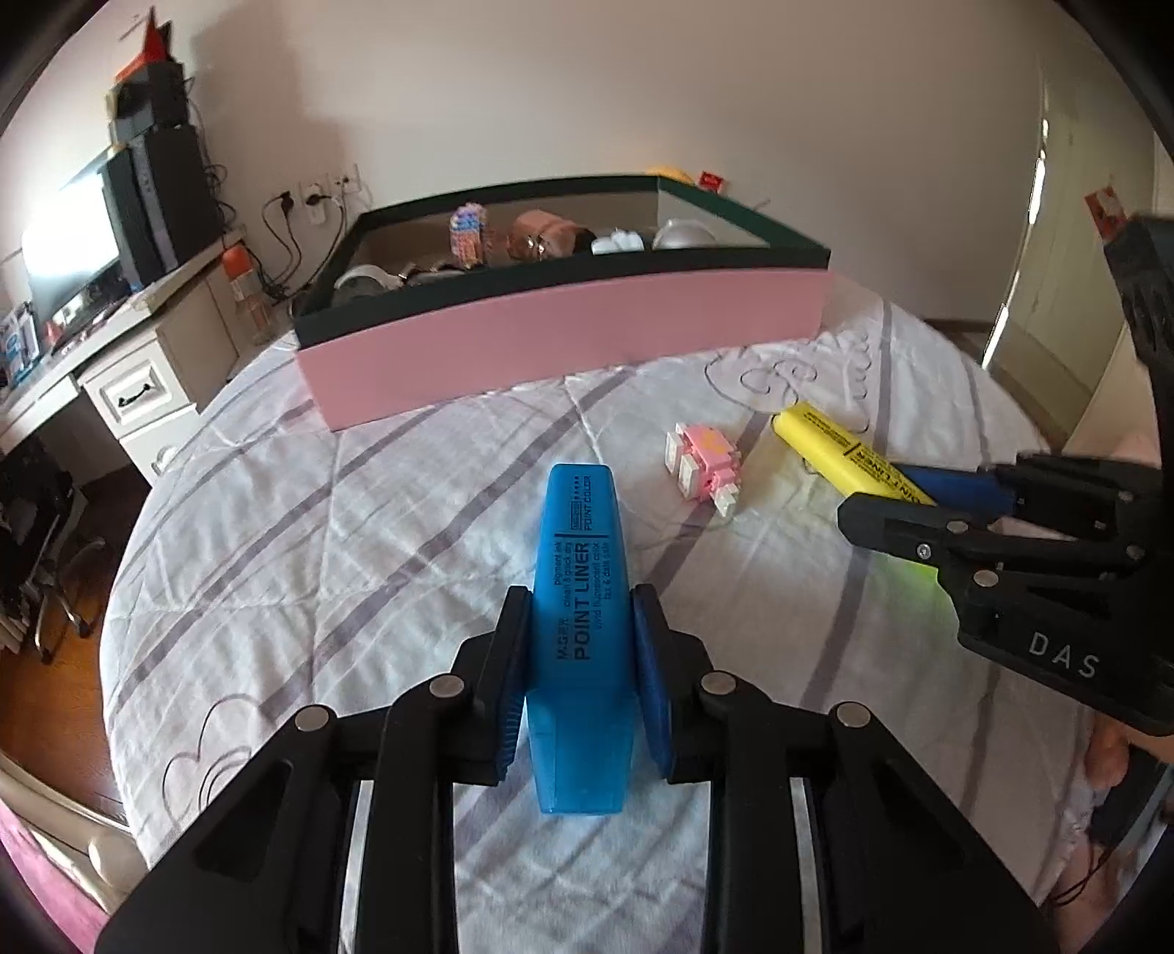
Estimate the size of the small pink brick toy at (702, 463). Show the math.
Real size ~ 2.6 cm
Edges: (700, 499), (705, 426)
Size in the image = sqrt((705 - 700)**2 + (499 - 426)**2) = 73 px
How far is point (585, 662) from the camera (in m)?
0.10
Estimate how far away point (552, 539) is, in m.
0.12
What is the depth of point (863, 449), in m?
0.14
